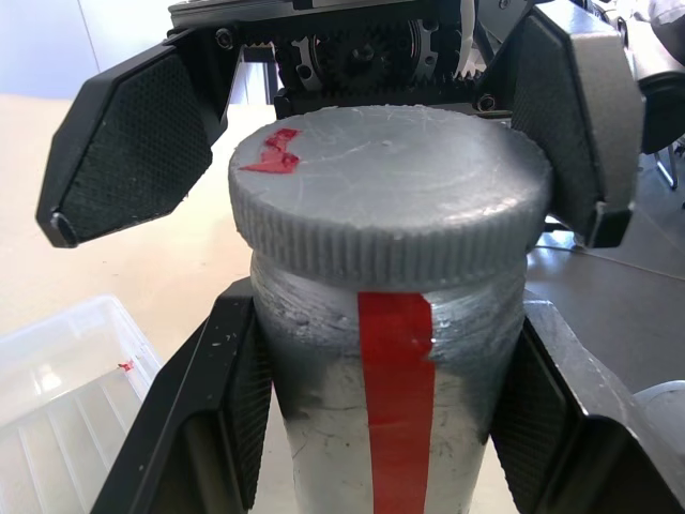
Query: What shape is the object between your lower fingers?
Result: It is a cylinder with a wider, round, ridged cap on top.
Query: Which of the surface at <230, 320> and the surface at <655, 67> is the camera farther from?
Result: surface at <655, 67>
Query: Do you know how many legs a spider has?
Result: A spider has eight legs.
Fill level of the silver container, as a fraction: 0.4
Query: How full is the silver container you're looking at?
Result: Its fill level is 0.4.
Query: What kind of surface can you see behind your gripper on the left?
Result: It is a smooth, pale beige tabletop.
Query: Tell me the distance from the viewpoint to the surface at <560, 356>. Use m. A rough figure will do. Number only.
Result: 0.06
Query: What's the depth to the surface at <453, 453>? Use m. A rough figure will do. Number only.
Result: 0.07
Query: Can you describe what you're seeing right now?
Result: I see black gripper fingers around a silver-grey capped container with a red stripe, with a clear plastic tray on the left and a pale table behind.
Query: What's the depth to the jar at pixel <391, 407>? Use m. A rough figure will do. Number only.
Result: 0.06
